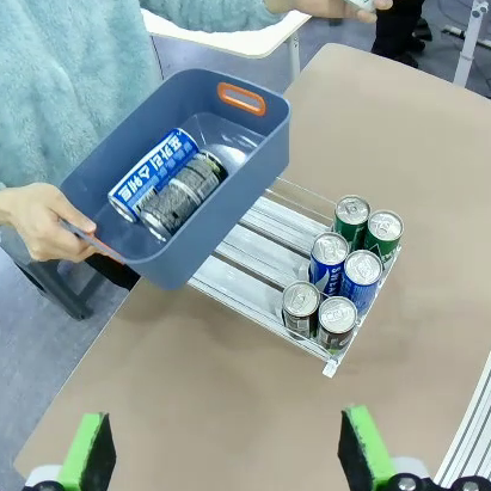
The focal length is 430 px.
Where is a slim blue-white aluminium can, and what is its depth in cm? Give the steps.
Pixel: (330, 245)
Opposite edges: (310, 259), (343, 266)
Size in pixels = √((343 - 310)² + (266 - 259)²) = 34 px
Physical size ≈ 4.6 cm
Depth = focal length · physical size / size in pixels = 430 · 4.6 / 34 = 58.2 cm
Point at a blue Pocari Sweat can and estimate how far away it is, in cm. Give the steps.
Pixel: (173, 152)
Opposite edges: (118, 211), (191, 137)
Size in pixels = √((191 - 118)² + (211 - 137)²) = 104 px
Physical size ≈ 14.2 cm
Depth = focal length · physical size / size in pixels = 430 · 14.2 / 104 = 58.7 cm
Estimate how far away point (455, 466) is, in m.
0.658
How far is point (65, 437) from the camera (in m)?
0.663
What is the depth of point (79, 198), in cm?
57.2
